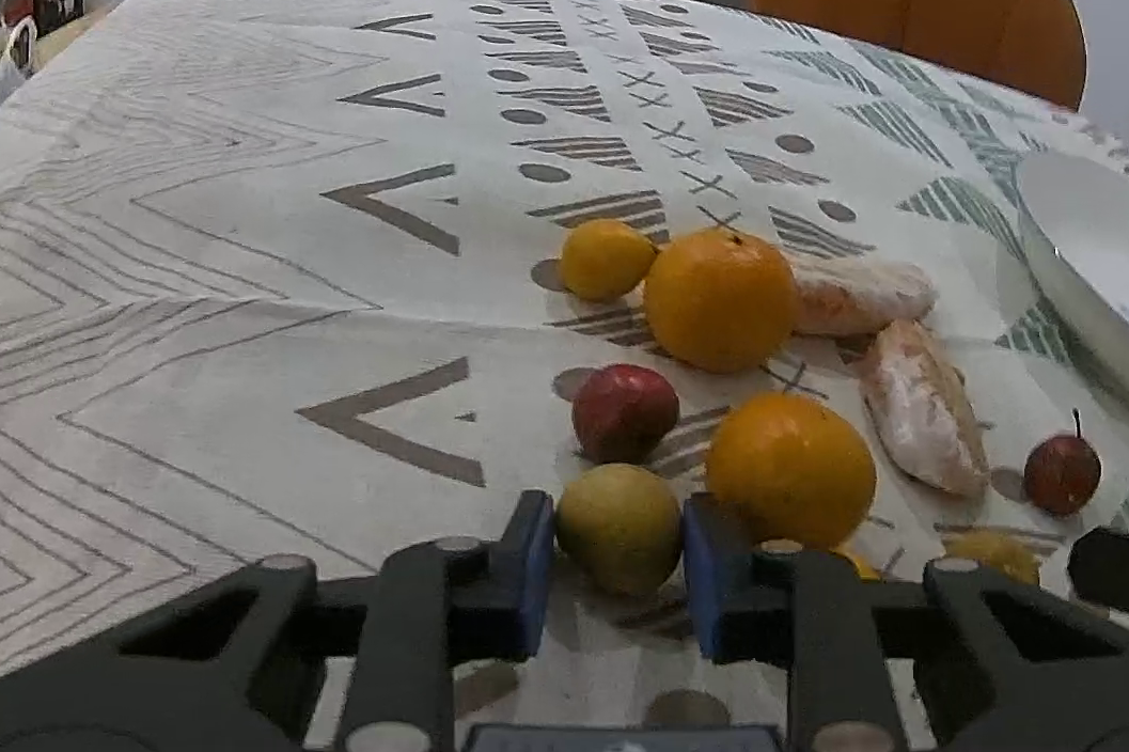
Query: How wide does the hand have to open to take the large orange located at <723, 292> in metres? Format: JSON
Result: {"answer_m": 0.043}
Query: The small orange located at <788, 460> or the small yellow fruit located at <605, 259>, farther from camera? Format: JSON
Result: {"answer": "small yellow fruit"}
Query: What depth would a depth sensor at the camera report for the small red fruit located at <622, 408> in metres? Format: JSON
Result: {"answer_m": 0.181}
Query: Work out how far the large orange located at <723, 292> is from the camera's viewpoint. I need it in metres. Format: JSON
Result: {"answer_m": 0.211}
